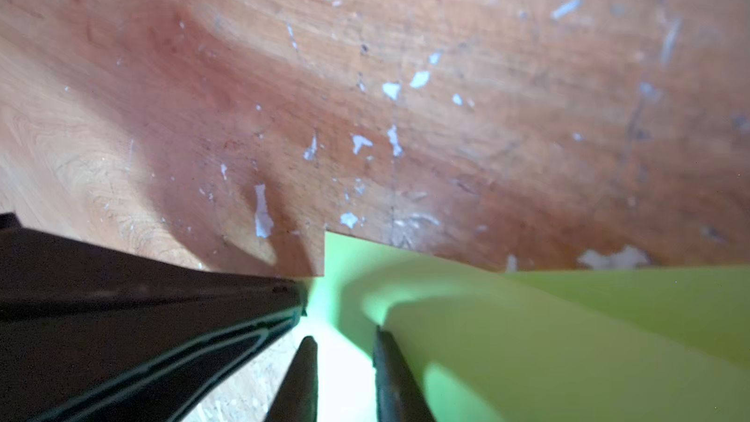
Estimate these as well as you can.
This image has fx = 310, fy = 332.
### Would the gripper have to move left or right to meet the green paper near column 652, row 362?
right

